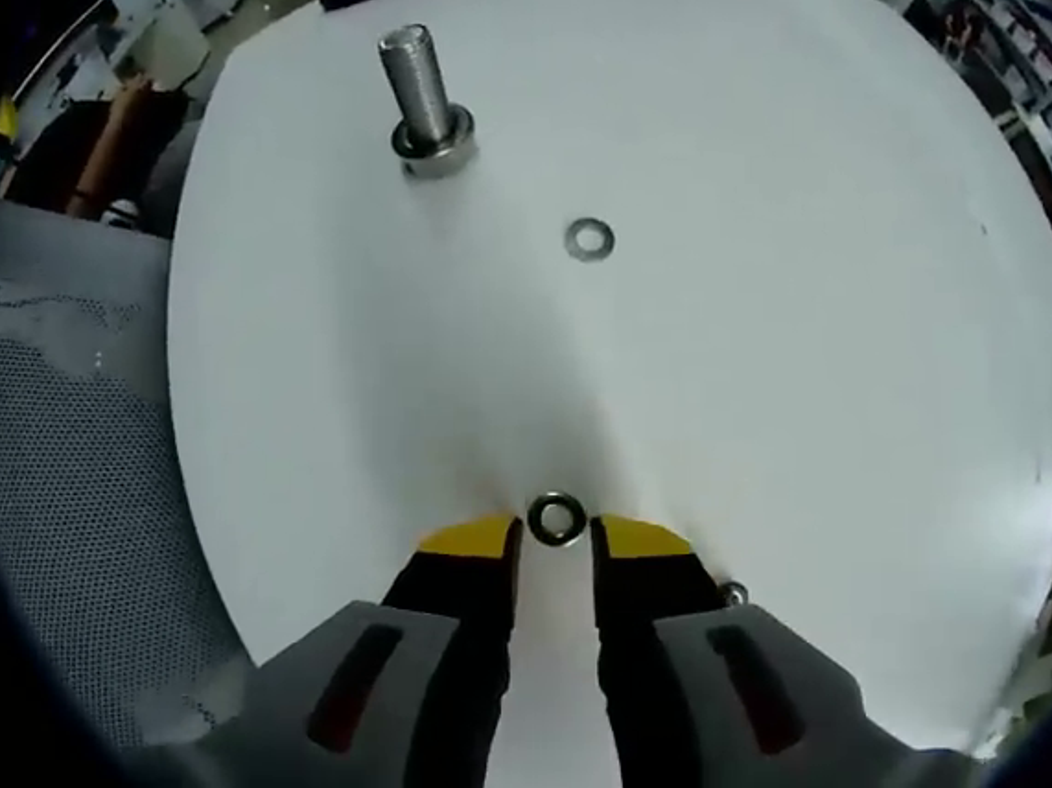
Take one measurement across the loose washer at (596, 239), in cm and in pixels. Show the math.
Real size ≈ 2.0 cm
Endpoints: (564, 239), (614, 239)
Size in pixels = 614 - 564 = 50 px
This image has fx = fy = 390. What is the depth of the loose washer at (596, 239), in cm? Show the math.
Depth = focal length · real size / size in pixels = 390 · 2.0 / 50 = 15.6 cm
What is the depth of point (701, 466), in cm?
12.6
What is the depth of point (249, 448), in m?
0.13
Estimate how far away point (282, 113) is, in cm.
17.8
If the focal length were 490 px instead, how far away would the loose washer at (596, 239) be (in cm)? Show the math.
Depth = focal length · real size / size in pixels = 490 · 2.0 / 50 = 19.6 cm
